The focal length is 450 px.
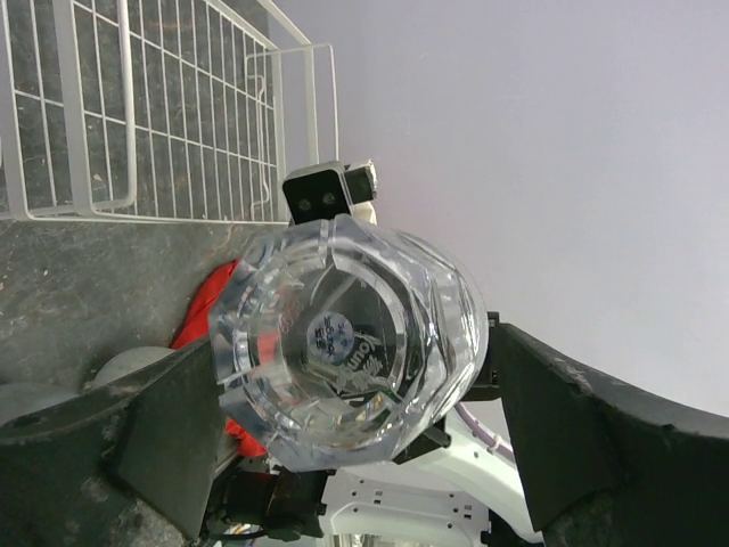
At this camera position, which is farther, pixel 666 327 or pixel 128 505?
pixel 666 327

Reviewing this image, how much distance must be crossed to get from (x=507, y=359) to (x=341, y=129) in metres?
0.730

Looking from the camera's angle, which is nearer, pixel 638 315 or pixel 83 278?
pixel 83 278

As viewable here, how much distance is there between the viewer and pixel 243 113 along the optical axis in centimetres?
66.1

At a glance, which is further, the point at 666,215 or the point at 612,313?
the point at 612,313

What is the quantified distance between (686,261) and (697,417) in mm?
764

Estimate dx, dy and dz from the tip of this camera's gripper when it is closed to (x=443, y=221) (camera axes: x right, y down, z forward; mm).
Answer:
(129, -109, 633)

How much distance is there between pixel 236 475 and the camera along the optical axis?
583mm

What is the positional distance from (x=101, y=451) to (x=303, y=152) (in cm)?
79.9

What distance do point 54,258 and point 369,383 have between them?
36.7 cm

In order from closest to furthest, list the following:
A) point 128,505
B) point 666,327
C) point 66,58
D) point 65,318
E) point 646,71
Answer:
point 128,505 → point 66,58 → point 65,318 → point 646,71 → point 666,327

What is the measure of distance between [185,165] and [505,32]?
0.536 m

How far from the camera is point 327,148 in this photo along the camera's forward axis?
811 millimetres

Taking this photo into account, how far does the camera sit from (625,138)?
2.250 feet

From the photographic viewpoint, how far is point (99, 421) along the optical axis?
0.239ft

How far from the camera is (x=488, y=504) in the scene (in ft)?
1.437

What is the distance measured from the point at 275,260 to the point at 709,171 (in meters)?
0.782

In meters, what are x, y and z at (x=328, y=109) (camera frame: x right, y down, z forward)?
(-0.077, -0.293, 0.799)

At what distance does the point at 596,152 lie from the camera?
700 millimetres

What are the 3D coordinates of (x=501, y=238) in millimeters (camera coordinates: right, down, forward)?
(223, -58, 761)

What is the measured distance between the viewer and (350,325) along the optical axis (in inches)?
4.71

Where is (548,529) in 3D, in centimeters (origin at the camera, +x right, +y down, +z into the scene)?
(4.1, 6.0, 10.3)

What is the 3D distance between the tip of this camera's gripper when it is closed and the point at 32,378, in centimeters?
34.0

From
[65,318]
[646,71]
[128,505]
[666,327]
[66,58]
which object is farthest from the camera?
[666,327]

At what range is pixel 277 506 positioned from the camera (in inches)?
20.98

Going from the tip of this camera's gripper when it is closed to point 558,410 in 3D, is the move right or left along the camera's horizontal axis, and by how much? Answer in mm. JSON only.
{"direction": "right", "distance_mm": 44}

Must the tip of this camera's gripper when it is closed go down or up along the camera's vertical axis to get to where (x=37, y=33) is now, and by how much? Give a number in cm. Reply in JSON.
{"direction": "up", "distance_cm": 21.4}
